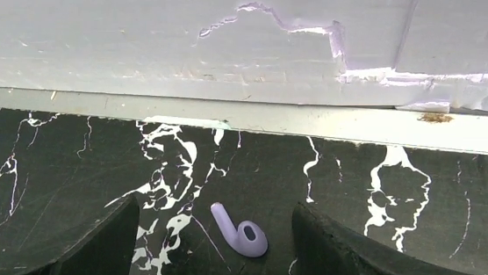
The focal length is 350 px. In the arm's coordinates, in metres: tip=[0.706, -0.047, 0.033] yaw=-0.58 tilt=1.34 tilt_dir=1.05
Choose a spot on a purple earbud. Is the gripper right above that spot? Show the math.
Purple earbud: pixel (239, 234)
Going straight down, the gripper lands at: (219, 215)
Offset right in the image ~ 0.011 m
Offset up in the image ~ -0.011 m
Image right, in the arm's axes = (cos(yaw), sin(yaw)) = (cos(-0.58), sin(-0.58)) = (0.836, -0.548)
Image up, in the arm's axes = (-sin(yaw), cos(yaw)) = (0.548, 0.836)
Move = offset right * image right + offset up * image up = 0.011 * (0.836, -0.548) + (-0.011) * (0.548, 0.836) = (0.003, -0.015) m
Goal = tip + move = (0.706, -0.047) + (0.003, -0.015) = (0.709, -0.062) m
Length of the move = sqrt(0.003**2 + (-0.015)**2) = 0.015 m
Lined up (within 0.02 m)? 0.015 < 0.02, so yes
